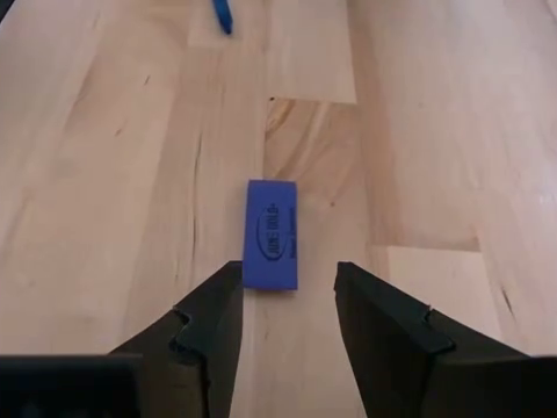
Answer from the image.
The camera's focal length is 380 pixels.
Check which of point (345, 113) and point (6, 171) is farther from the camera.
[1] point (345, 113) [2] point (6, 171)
1
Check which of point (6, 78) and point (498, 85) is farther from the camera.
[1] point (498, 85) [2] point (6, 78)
1
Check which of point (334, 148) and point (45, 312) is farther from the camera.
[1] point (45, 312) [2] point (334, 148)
2
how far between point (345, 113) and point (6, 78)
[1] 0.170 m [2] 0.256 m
1
